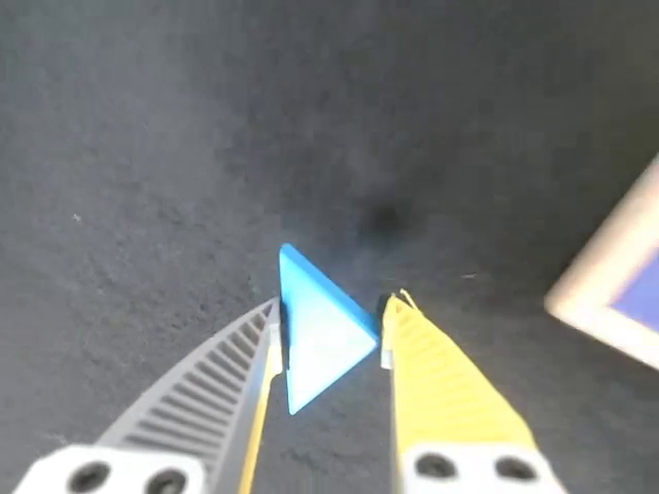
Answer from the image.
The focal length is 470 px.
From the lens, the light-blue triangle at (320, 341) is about 124 mm away.
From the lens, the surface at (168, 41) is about 128 mm away.
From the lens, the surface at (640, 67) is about 115 mm away.
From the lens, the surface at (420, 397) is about 92 mm away.
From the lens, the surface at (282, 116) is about 132 mm away.
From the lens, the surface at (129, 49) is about 130 mm away.
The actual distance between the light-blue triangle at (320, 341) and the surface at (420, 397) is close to 37 mm.
